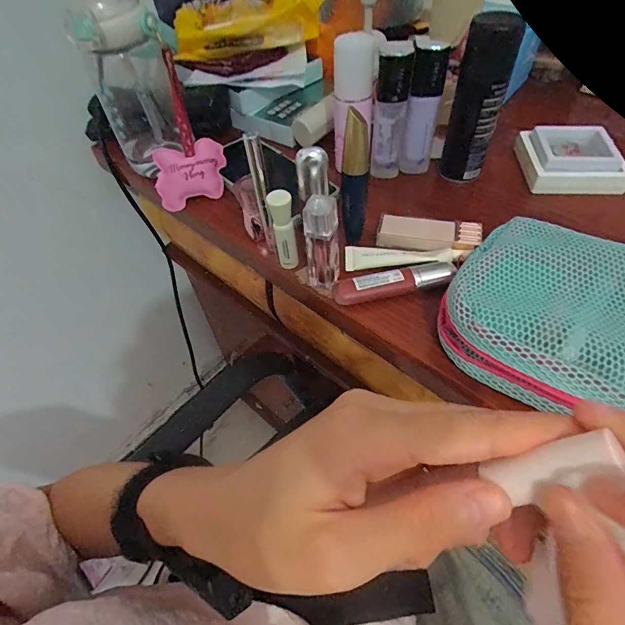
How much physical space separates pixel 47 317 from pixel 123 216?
25.2cm

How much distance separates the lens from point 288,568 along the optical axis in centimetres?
12.8

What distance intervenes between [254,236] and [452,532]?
12.05 inches

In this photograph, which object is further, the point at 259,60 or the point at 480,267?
the point at 259,60

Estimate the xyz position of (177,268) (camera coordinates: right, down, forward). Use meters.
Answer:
(-0.226, -0.073, 0.655)

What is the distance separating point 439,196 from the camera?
0.443 metres

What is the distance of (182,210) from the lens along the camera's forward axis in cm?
42.5

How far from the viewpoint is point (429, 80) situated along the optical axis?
0.356 metres

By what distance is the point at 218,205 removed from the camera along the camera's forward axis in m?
0.428

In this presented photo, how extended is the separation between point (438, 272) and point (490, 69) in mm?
185

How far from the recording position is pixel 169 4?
486 millimetres

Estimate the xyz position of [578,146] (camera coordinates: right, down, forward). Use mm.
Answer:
(274, -172, 404)

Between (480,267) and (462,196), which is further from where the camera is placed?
(462,196)

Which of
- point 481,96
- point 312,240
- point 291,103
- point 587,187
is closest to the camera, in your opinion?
point 312,240

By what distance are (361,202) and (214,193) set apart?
0.170 meters

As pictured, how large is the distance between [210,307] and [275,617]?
55.5 cm

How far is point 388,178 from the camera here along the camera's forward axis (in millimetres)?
429

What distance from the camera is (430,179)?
435 mm

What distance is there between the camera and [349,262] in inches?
13.75

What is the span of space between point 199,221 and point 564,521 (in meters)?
0.415

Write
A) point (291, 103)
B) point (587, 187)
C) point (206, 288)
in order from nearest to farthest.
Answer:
point (587, 187) → point (291, 103) → point (206, 288)

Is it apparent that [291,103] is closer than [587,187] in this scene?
No

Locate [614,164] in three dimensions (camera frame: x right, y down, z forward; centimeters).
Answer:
(29.1, -14.3, 37.7)
